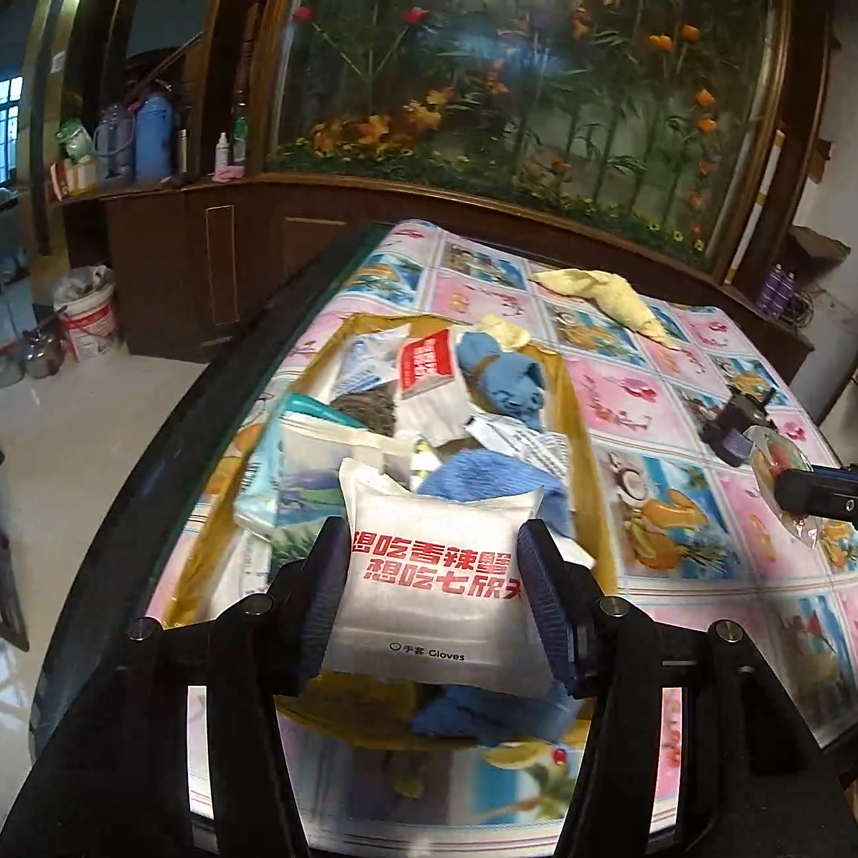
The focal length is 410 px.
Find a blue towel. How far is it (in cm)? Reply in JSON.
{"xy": [513, 379], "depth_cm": 24.6}
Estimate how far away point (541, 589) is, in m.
0.092
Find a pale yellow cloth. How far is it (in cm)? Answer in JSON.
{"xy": [612, 293], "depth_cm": 52.2}
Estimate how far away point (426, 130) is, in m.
1.055
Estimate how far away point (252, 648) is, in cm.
6.0
